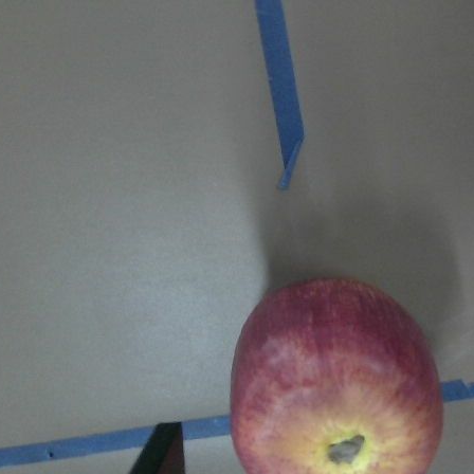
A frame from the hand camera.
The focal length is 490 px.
| vertical aim offset for the red apple at (336, 394), gripper frame | Up: 0.7 inches |
